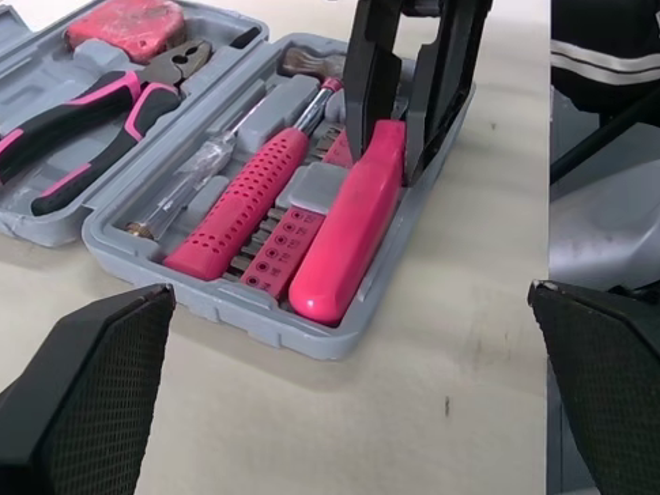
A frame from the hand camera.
What distance separates the surface at column 610, row 430 from the tool case near column 219, row 310?

Roughly 0.131 m.

Determine whether the surface at column 127, row 494 or the surface at column 37, row 259 is closer to the camera.

The surface at column 127, row 494.

Work out how far the surface at column 623, row 424 is from the surface at column 37, row 259.

Roughly 0.208 m.

What's the depth to the tool case near column 219, row 310?

Roughly 0.182 m.

Camera-to-surface at column 610, row 430 range?

Roughly 0.078 m.

Estimate the true distance between the surface at column 312, row 327 and the surface at column 120, row 384.

Roughly 0.103 m.

